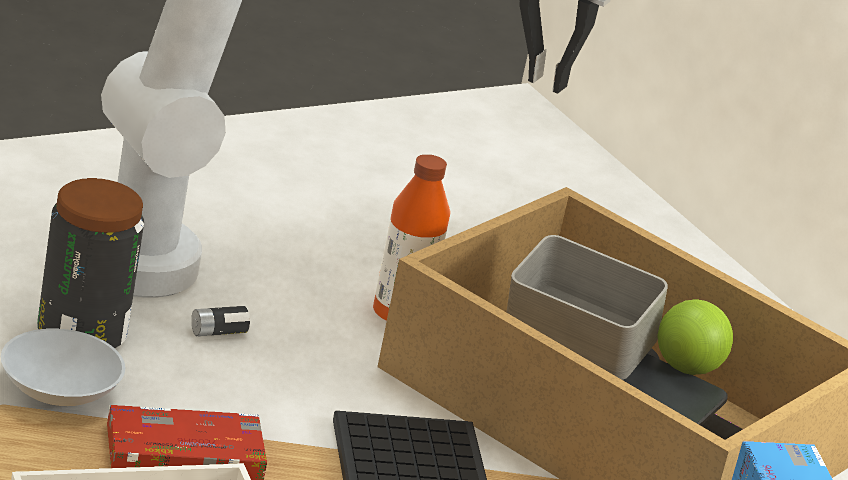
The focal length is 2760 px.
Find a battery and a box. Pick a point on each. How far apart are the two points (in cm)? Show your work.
Battery: pixel (220, 321), depth ≈ 260.5 cm
Box: pixel (184, 438), depth ≈ 241.6 cm
Difference across the image ≈ 9.9 cm
Depth difference = 260.5 − 241.6 = 18.9 cm
Distance = √(difference across the image² + depth difference²) = √(9.9² + 18.9²) = 21.3 cm
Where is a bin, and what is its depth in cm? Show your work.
Position in the image: (589, 303)
Opposite edges: (523, 260), (657, 338)
Apparent size = √((657 − 523)² + (338 − 260)²) = 155 px
Real size ≈ 14.6 cm
Distance = focal length × real size ÷ apparent size = 2760 × 14.6 ÷ 155 = 260.0 cm
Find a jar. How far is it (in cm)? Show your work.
Position in the image: (92, 259)
Opposite edges: (80, 331), (103, 179)
Apparent size = √((103 − 80)² + (331 − 179)²) = 154 px
Real size ≈ 14.1 cm
Distance = focal length × real size ÷ apparent size = 2760 × 14.1 ÷ 154 = 252.7 cm
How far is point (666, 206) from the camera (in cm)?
301.9
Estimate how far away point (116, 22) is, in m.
4.596
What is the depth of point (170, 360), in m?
2.567
